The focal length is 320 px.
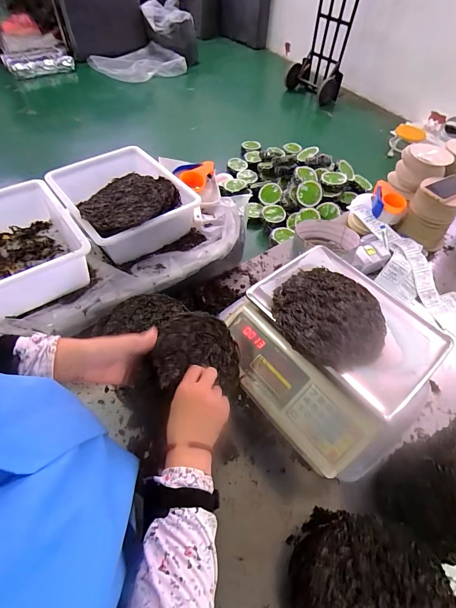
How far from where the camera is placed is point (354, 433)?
51.3 cm

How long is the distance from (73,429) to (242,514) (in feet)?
1.661

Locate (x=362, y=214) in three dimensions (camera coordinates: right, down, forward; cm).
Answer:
(47.7, -31.7, 114.4)

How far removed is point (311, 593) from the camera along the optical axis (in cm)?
48.0

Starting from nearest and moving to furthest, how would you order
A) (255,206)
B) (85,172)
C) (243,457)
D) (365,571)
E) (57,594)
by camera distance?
(57,594)
(365,571)
(243,457)
(85,172)
(255,206)

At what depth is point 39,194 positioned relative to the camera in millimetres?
852

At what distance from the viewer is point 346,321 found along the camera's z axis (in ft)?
1.881

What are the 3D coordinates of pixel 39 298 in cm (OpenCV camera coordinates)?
(-40.7, -1.3, 69.6)

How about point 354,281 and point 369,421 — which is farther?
point 354,281

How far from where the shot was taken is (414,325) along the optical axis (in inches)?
23.67

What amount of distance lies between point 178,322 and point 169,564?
279 mm

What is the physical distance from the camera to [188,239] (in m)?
0.881

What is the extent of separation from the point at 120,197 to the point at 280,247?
53.6cm

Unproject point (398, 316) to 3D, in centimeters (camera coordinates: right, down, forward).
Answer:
(32.2, 2.4, 61.0)

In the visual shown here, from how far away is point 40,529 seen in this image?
0.210 m

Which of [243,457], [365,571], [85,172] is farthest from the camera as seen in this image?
[85,172]

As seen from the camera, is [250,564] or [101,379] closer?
[101,379]

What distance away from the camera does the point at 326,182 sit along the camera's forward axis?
209.0 centimetres

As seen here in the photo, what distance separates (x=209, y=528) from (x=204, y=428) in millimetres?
109

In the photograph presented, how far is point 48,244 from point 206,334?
58.4 centimetres

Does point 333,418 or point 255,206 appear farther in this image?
point 255,206

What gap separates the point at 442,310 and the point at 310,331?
0.686 m

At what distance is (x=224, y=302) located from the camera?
3.162ft
